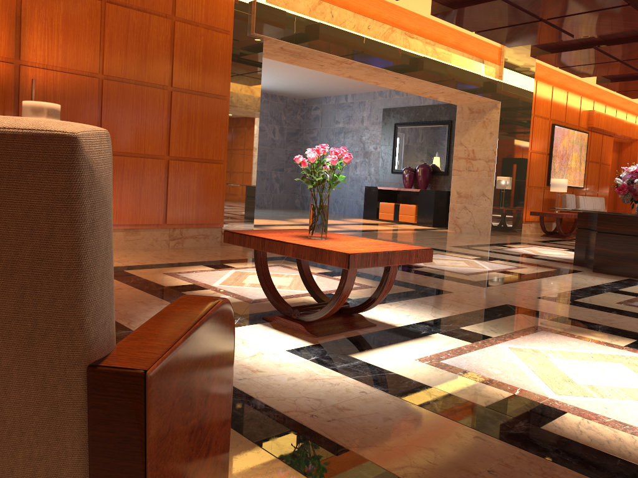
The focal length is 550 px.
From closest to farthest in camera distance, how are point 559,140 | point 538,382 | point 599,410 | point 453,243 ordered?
point 599,410
point 538,382
point 453,243
point 559,140

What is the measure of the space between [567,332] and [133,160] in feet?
15.4

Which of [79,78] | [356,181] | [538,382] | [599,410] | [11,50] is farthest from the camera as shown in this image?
[356,181]

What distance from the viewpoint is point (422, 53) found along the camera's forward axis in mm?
9510

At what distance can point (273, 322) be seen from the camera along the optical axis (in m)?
3.44

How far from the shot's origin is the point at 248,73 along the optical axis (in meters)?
7.13

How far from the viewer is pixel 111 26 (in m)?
5.87

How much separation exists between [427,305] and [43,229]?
3630mm

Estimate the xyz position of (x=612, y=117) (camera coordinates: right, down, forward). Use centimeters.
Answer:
(794, -270, 1495)

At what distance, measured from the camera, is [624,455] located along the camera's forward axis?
6.33ft

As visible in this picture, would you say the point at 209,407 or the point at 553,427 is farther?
the point at 553,427

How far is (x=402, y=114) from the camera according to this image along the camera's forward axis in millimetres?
14412

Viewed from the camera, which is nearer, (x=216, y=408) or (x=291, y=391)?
(x=216, y=408)

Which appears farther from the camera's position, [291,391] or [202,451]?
[291,391]

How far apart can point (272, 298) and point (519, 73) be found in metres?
9.90

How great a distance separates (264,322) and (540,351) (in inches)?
64.2

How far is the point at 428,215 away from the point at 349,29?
5.73m

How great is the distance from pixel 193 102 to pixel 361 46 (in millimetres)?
3035

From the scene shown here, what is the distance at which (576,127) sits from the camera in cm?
1387

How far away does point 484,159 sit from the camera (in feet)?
37.7

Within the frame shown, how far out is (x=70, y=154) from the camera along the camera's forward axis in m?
0.83

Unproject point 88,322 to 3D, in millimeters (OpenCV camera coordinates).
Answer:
(-372, 171, 890)

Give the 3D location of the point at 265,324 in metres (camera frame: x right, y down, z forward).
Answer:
(-0.33, 0.66, 3.38)
